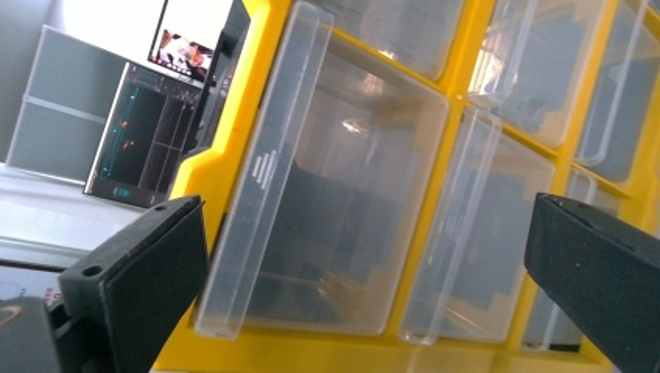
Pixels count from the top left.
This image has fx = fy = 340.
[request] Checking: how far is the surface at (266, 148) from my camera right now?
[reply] ~0.114 meters
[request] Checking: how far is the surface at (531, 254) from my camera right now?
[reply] ~0.091 meters
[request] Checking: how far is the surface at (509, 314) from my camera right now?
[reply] ~0.195 meters
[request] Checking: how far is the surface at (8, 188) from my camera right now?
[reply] ~1.195 meters
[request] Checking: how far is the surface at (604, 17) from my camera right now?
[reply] ~0.202 meters
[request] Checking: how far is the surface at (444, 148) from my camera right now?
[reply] ~0.160 meters
